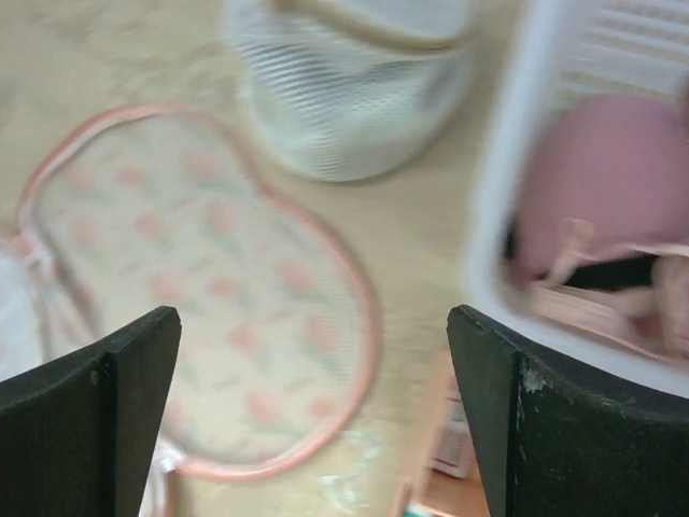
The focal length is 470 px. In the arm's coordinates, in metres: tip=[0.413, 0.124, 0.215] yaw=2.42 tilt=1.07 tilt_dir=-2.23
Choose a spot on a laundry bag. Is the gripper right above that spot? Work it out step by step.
Laundry bag: pixel (354, 86)
Where the gripper would land: (346, 331)
Error right in the image ≈ 0.012 m
Error up in the image ≈ 0.141 m
Image right, in the arm's axes = (cos(yaw), sin(yaw)) = (cos(2.42), sin(2.42)) = (-0.751, 0.661)
Image up, in the arm's axes = (-sin(yaw), cos(yaw)) = (-0.661, -0.751)
Move = error right × image right + error up × image up = 0.012 × (-0.751, 0.661) + 0.141 × (-0.661, -0.751) = (-0.102, -0.098) m
Target = tip + move = (0.413, 0.124) + (-0.102, -0.098) = (0.311, 0.026) m
Distance to move = √((-0.102)² + (-0.098)²) = 0.141 m
Lined up (within 0.02 m)? 0.141 ≥ 0.02, so no
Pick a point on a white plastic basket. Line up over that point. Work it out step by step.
White plastic basket: pixel (599, 45)
Where the gripper would land: (346, 331)
Error right in the image ≈ 0.187 m
Error up in the image ≈ 0.201 m
Image right, in the arm's axes = (cos(yaw), sin(yaw)) = (cos(2.42), sin(2.42)) = (-0.751, 0.661)
Image up, in the arm's axes = (-sin(yaw), cos(yaw)) = (-0.661, -0.751)
Move = error right × image right + error up × image up = 0.187 × (-0.751, 0.661) + 0.201 × (-0.661, -0.751) = (-0.273, -0.027) m
Target = tip + move = (0.413, 0.124) + (-0.273, -0.027) = (0.140, 0.097) m
Distance to move = √((-0.273)² + (-0.027)²) = 0.274 m
Lined up before the move (within 0.02 m)? 0.274 ≥ 0.02, so no
